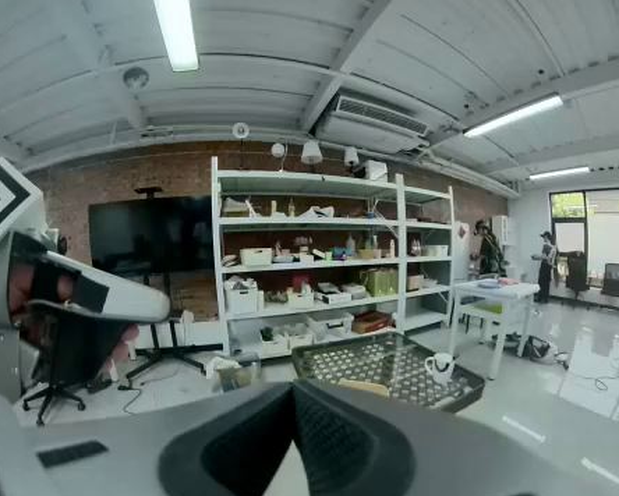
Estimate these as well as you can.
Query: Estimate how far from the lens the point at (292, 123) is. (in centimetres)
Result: around 273.9 cm
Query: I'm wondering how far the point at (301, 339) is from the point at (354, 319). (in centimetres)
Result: around 85.0 cm
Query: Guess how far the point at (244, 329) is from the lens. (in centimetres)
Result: around 224.9 cm
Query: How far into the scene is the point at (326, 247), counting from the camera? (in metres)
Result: around 2.714 m
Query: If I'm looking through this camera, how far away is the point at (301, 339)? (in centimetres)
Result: around 191.8 cm
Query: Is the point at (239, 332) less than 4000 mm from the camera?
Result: yep
